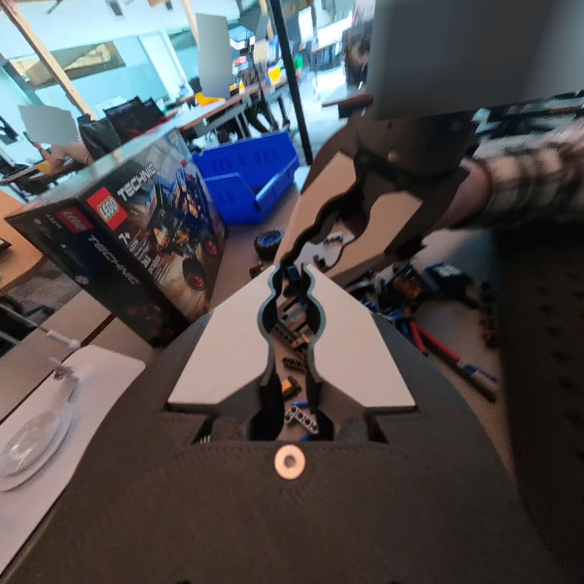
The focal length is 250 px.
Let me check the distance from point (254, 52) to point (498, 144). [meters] Around 3.130m, point to point.
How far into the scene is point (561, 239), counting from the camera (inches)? Roughly 9.5in from the viewpoint.
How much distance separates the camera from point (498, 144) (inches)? Point (498, 144) sits about 20.2in away.
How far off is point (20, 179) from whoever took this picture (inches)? Estimated at 151.9in.
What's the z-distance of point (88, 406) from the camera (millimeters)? The camera is 284mm from point (88, 406).
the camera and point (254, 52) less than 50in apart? no
